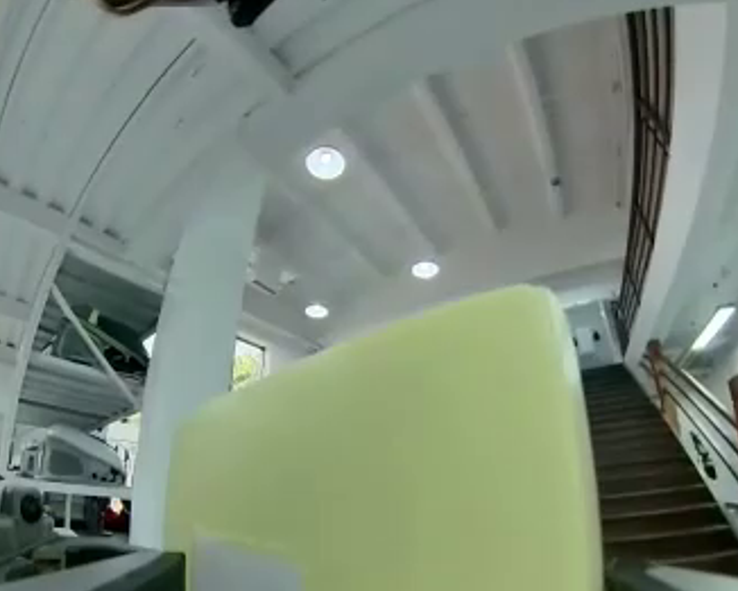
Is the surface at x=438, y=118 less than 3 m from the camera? No
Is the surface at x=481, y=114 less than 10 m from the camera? Yes
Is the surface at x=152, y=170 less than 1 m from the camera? No
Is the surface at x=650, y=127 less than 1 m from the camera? No
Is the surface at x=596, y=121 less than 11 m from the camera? Yes
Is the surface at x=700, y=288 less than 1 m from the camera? No
